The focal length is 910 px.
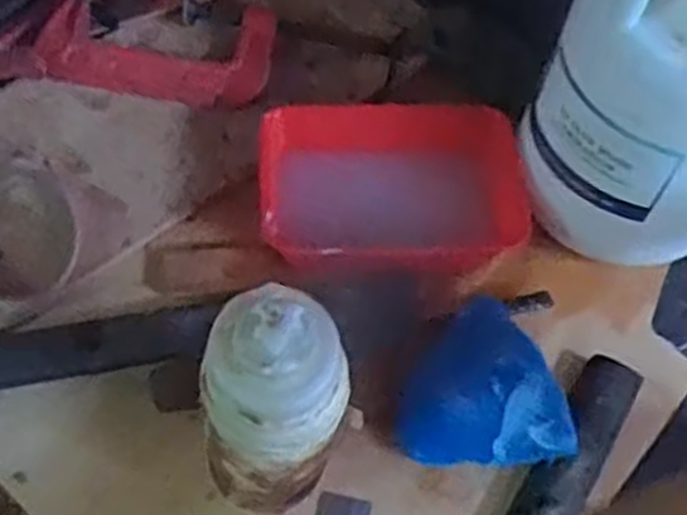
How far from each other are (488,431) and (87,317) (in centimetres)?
26.1

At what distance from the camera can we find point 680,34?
1.586ft

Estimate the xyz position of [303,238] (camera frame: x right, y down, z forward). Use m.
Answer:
(-0.026, -0.012, 0.588)

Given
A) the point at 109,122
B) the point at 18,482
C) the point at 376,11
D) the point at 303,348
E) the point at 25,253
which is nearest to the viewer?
the point at 303,348

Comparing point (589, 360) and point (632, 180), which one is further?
point (589, 360)

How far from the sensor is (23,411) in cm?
53.8

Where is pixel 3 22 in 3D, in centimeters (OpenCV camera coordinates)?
(-26.2, -18.1, 69.0)

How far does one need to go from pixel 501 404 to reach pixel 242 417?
0.199 m

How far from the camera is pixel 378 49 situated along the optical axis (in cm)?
68.6

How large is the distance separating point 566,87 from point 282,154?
0.610ft

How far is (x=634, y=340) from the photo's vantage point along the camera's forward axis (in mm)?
600

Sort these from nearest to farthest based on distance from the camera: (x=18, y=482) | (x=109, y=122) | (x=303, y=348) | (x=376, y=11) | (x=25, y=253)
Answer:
(x=303, y=348)
(x=18, y=482)
(x=25, y=253)
(x=109, y=122)
(x=376, y=11)

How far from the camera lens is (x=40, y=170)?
615 millimetres

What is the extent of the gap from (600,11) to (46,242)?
366mm

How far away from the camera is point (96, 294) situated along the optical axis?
0.581 meters

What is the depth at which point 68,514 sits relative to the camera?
1.661 ft

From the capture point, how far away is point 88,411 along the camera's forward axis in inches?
20.99

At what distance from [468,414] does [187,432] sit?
0.545 ft

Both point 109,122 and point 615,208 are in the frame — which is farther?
point 109,122

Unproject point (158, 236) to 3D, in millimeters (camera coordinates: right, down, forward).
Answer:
(-125, -14, 608)

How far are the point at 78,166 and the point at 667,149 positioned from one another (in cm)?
37.8

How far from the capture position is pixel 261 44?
26.50 inches

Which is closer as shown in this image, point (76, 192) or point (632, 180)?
point (632, 180)
